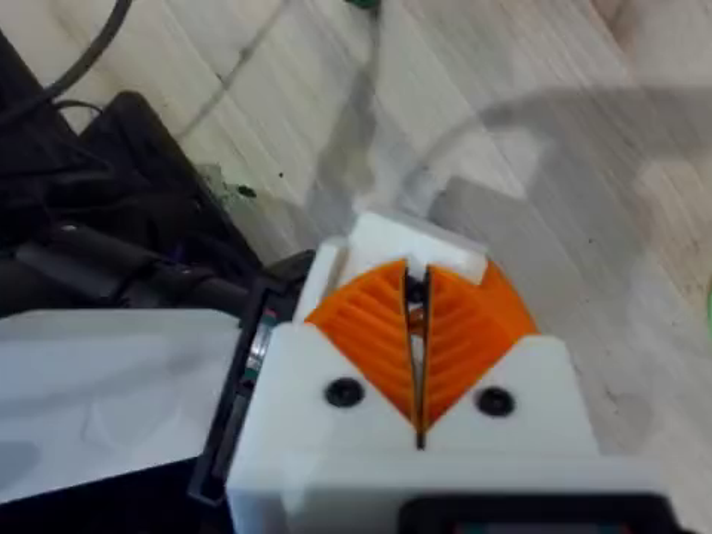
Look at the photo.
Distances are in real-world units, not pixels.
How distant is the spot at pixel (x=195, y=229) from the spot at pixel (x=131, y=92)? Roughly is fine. 4 inches.
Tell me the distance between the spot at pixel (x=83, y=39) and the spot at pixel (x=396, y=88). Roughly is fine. 10 inches.
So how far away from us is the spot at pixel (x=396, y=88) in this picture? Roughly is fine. 14 inches.
